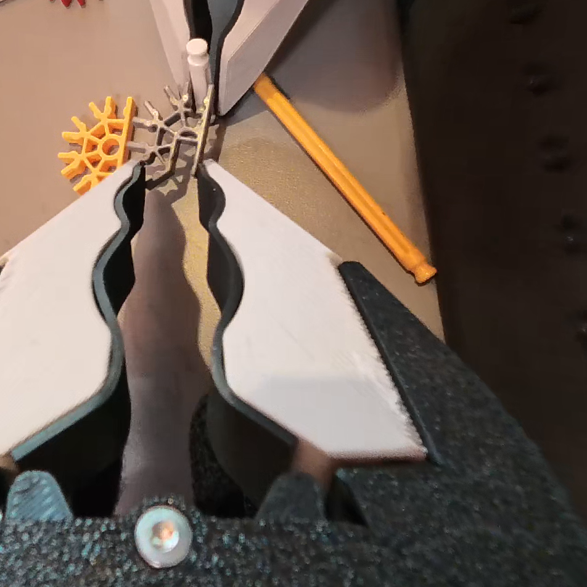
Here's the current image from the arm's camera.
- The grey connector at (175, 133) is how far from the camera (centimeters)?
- Around 15.2cm.
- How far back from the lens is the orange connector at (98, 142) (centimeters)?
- Maybe 15.2cm.
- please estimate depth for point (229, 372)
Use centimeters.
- Around 7.6cm.
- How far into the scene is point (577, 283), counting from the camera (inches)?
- 5.5in.
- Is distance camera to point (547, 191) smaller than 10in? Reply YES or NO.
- YES
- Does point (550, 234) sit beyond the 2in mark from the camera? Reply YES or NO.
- YES
